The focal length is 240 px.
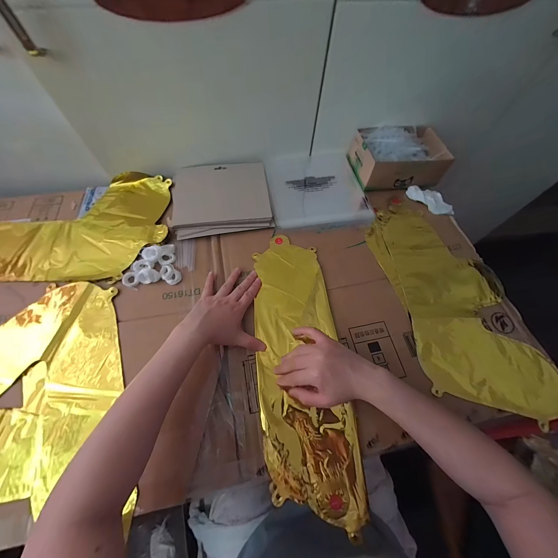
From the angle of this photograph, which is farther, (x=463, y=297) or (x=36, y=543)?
(x=463, y=297)

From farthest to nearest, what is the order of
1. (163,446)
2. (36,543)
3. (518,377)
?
1. (518,377)
2. (163,446)
3. (36,543)

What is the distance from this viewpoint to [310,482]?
30.9 centimetres

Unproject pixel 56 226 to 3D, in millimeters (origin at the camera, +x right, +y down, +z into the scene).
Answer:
(-444, -104, 475)

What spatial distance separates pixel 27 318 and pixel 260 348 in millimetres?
386

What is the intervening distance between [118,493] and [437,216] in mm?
665

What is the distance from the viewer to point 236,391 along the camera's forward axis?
35.6cm

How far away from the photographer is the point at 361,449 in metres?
0.328

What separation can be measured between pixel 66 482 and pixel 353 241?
1.684ft

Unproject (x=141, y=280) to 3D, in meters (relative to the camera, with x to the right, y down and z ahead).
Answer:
(-0.241, 0.003, 0.417)

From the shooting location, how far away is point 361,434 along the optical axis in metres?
0.336

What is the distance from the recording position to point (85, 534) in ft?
0.657

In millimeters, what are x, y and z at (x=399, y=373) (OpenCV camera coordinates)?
(190, 149, 375)

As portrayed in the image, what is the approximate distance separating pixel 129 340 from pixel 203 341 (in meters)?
0.147

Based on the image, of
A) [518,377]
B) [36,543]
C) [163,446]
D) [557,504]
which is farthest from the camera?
[518,377]

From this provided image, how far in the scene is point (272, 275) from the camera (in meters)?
0.439

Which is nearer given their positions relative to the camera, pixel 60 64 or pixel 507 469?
pixel 507 469

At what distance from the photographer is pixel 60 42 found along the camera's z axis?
34.8 centimetres

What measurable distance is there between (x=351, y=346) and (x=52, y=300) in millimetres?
511

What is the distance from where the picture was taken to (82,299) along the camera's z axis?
1.297ft

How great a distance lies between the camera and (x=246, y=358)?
1.235 feet

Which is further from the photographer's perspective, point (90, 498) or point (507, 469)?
point (507, 469)

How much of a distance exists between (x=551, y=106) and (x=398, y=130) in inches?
19.51
